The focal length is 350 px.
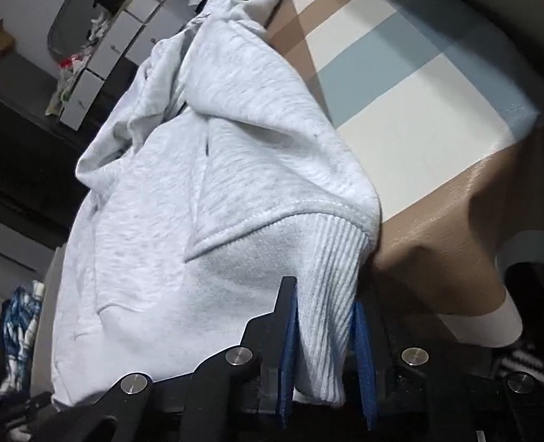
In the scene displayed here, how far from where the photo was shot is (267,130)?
17.2 cm

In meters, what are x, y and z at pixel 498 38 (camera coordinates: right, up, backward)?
(0.090, 0.075, -0.106)

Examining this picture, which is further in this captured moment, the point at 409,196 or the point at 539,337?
the point at 539,337

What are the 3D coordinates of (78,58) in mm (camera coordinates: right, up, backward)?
(-1137, 876, -1608)

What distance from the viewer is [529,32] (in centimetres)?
9.1

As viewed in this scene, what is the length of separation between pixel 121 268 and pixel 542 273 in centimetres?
48.9

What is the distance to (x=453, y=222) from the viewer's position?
99mm

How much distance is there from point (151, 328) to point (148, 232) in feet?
0.274

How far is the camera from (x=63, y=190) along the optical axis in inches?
82.37

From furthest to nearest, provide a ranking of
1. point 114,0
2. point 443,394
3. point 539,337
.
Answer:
1. point 114,0
2. point 539,337
3. point 443,394

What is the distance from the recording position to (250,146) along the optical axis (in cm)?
16.9

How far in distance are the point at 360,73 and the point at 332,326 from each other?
12.8 centimetres

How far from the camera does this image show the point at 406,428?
0.063m

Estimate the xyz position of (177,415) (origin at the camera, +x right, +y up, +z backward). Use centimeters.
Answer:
(-2.3, -4.4, -6.9)

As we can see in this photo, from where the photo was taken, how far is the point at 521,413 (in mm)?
51

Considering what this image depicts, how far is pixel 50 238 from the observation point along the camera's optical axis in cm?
243.1

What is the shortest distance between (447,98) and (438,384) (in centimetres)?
10.3

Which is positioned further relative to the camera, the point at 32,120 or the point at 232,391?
the point at 32,120

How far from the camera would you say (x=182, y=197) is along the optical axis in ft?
0.759

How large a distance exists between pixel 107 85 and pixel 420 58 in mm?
2165

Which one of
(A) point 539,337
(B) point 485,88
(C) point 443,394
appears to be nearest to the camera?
(C) point 443,394

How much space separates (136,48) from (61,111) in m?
0.613
